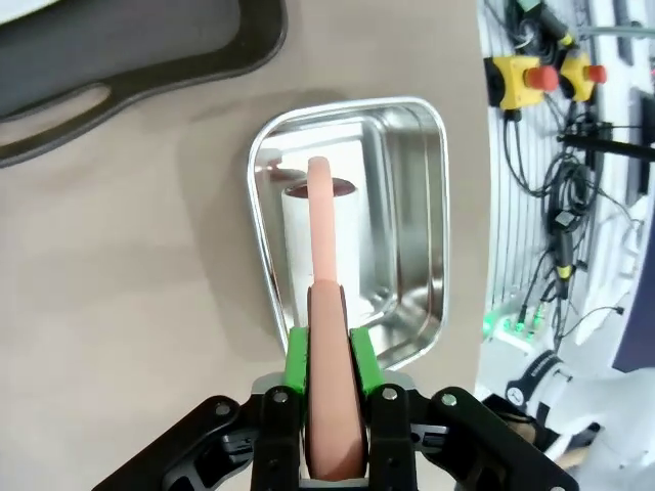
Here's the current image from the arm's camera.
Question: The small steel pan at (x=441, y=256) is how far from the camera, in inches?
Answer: about 9.9 in

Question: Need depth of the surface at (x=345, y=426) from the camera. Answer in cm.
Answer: about 10.1 cm

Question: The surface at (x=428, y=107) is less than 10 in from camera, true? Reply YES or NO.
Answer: YES

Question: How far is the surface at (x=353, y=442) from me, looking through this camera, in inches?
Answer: about 3.8 in

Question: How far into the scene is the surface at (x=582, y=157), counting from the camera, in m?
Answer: about 0.662 m

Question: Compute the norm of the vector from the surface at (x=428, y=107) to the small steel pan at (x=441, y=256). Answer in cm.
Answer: about 10.3 cm

